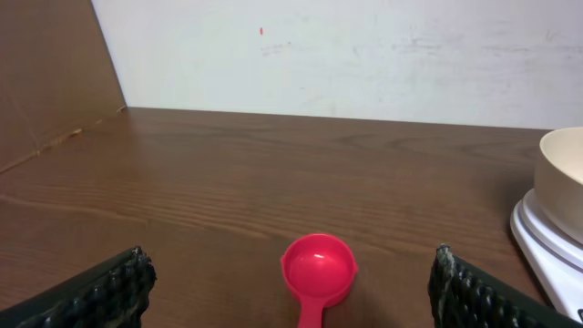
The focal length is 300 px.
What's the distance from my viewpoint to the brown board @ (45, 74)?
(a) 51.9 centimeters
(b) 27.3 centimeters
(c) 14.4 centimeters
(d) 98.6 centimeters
a

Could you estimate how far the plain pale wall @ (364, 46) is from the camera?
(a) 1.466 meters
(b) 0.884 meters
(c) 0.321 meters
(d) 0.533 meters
d

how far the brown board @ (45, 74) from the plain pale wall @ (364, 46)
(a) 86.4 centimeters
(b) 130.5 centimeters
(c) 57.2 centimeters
c

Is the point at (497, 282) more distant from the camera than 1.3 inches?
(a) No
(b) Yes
b

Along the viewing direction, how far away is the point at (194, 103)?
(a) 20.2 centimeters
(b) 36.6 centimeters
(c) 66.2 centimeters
c

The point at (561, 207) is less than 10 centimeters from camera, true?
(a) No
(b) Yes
a

